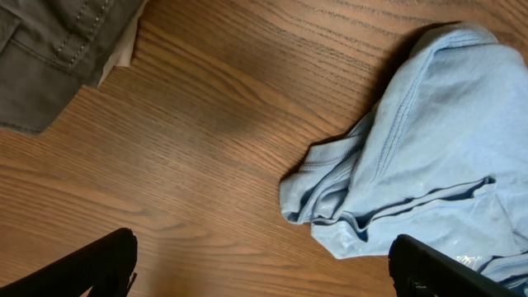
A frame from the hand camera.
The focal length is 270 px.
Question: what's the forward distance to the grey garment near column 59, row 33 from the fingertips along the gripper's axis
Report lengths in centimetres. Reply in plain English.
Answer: For the fingertips to be even with the grey garment near column 59, row 33, the arm must advance 5.8 centimetres.

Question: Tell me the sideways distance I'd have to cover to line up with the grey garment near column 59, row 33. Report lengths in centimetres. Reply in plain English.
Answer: To be in line with the grey garment near column 59, row 33, the fingertips should slide 9.1 centimetres to the left.

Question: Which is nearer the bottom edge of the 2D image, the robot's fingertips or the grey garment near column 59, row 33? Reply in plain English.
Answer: The robot's fingertips are nearer the bottom of the 2D image than the grey garment near column 59, row 33.

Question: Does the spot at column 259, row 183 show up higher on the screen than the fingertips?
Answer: Yes.

